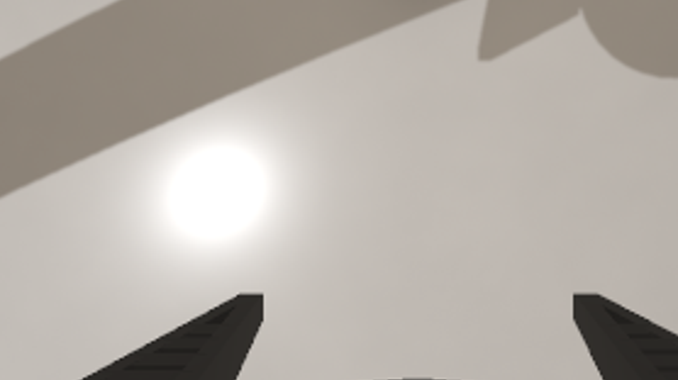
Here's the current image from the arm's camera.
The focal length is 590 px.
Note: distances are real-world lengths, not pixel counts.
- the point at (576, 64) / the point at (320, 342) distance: 18 cm
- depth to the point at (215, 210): 29 cm
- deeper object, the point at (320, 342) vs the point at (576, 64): the point at (320, 342)
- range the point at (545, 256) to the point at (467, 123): 7 cm
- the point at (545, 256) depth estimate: 28 cm
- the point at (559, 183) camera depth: 27 cm
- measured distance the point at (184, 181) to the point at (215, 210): 2 cm
